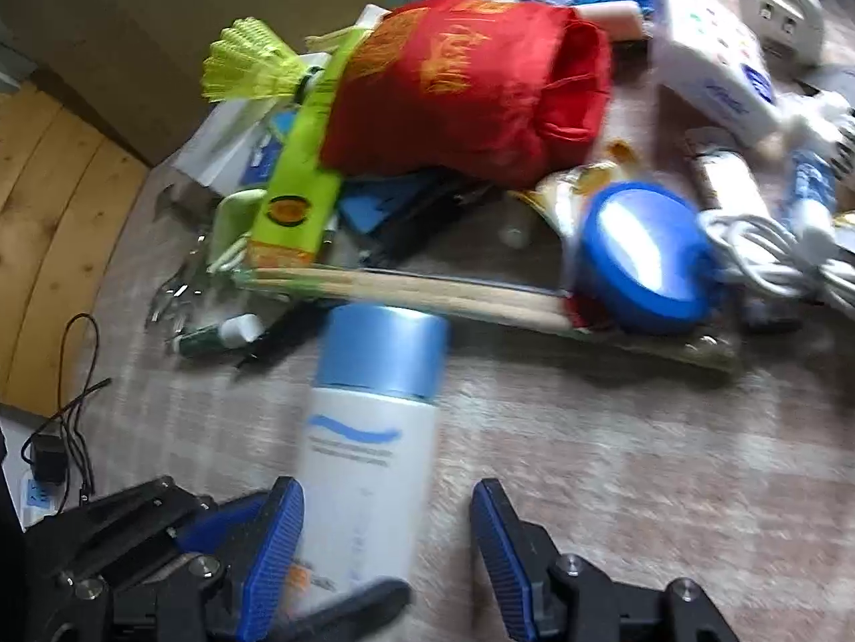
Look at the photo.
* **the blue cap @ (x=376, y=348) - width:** 2.7 cm.
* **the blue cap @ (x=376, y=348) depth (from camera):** 12.5 cm.
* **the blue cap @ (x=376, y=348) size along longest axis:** 4.0 cm.
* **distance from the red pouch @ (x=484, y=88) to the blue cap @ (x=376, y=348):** 9.3 cm.
